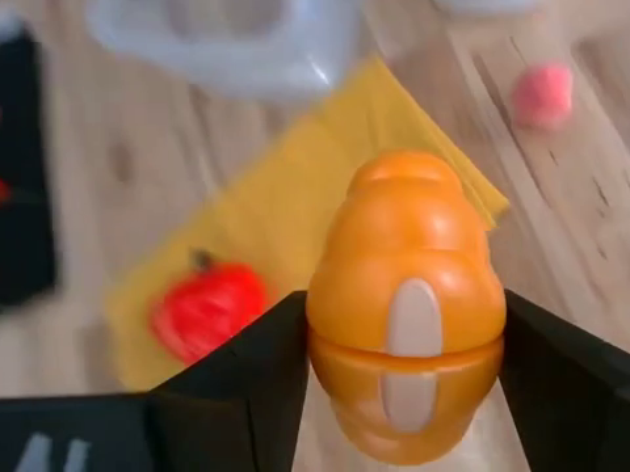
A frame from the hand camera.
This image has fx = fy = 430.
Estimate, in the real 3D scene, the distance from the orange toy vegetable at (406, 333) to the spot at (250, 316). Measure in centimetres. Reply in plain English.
Measured in 3D, the distance from the orange toy vegetable at (406, 333) to the spot at (250, 316) is 15.6cm.

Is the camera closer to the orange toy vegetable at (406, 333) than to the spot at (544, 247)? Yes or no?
yes

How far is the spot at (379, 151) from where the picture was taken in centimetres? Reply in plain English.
The picture puts the spot at (379, 151) at a depth of 23.3cm.

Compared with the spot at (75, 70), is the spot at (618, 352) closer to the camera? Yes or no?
yes

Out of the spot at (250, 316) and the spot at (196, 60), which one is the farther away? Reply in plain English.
Checking the spot at (250, 316) against the spot at (196, 60), the farther from the camera turns out to be the spot at (196, 60).

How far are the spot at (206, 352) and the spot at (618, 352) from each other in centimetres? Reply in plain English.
Measured in 3D, the distance from the spot at (206, 352) to the spot at (618, 352) is 18.7cm.

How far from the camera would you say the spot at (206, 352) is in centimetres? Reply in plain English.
Measured from the camera, the spot at (206, 352) is 21.7cm away.

